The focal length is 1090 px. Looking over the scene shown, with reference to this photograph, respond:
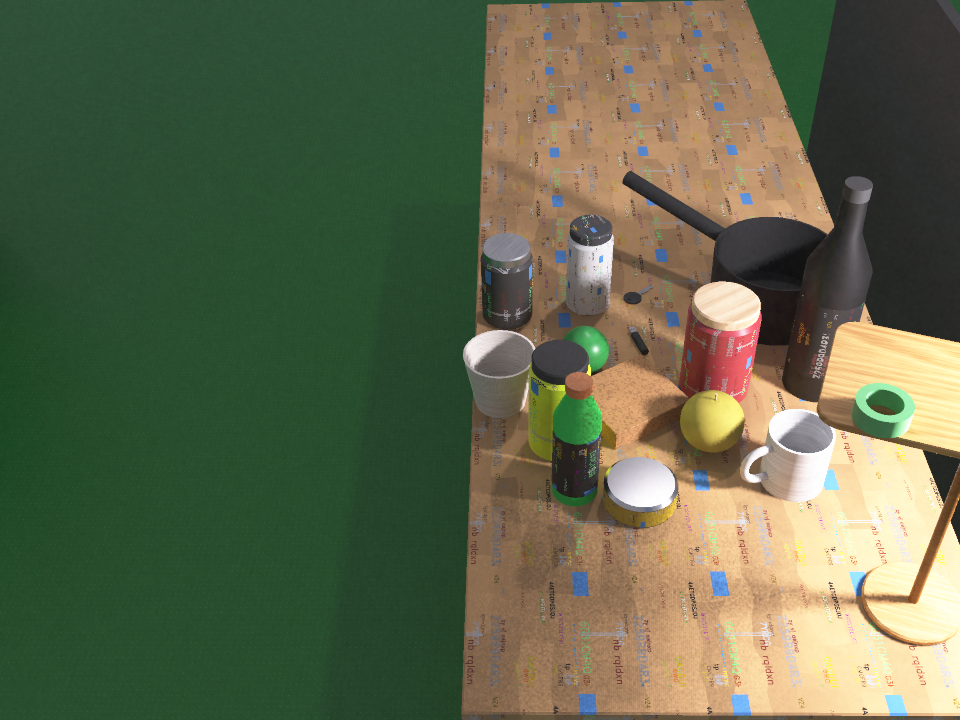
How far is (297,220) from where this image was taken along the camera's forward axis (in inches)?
126.78

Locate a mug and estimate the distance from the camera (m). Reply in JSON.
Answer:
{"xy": [787, 465], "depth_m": 1.228}

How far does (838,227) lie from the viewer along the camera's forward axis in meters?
1.243

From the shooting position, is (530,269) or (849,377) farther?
(530,269)

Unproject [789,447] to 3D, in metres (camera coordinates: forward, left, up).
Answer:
(1.302, -0.370, -0.105)

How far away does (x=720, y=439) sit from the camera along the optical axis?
128.1cm

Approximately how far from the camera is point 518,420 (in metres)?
1.374

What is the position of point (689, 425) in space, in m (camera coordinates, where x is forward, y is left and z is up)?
(1.293, -0.249, -0.078)

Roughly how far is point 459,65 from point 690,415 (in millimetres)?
2897

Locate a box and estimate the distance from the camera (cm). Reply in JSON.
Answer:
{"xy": [635, 401], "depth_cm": 135.5}

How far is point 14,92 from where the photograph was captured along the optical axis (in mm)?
3879

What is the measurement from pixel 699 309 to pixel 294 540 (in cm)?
128.4

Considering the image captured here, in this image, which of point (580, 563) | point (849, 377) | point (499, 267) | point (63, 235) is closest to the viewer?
point (849, 377)

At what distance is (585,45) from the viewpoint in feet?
7.084

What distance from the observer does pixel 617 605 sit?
45.68 inches

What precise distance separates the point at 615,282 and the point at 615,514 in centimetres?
45.0

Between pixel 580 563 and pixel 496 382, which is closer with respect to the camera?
pixel 580 563

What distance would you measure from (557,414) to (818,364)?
367 millimetres

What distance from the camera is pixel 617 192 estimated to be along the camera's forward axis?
5.772 ft
